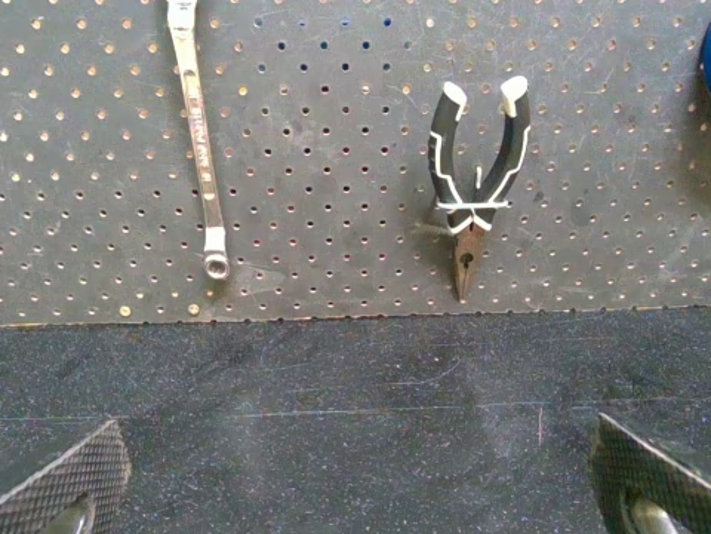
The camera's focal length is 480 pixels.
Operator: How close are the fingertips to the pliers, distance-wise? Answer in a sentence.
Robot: The pliers are 9 inches away.
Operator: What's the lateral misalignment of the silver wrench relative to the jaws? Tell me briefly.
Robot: Roughly 4 inches to the left.
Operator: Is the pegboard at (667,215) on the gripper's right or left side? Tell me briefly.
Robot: My answer: right.
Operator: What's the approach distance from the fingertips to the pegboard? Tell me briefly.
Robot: Looks like 11 inches.
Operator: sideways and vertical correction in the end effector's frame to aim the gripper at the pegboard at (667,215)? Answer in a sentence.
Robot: Move the gripper 9 inches to the right and 2 inches down.
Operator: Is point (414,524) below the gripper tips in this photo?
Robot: Yes.
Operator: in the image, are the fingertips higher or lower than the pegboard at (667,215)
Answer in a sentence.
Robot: The fingertips are lower in the image.
